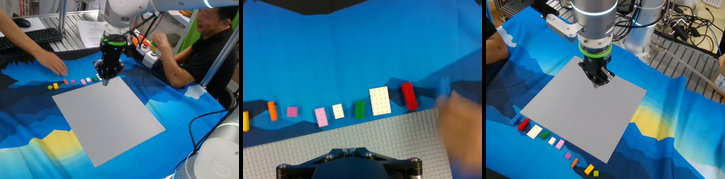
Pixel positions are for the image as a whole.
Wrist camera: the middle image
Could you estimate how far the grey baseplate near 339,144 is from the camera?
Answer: Roughly 40.3 cm from the viewpoint.
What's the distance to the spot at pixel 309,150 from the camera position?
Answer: It's 40.0 cm away.
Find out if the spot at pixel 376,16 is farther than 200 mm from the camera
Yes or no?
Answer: Yes
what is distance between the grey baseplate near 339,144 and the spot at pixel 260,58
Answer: ~20.5 cm
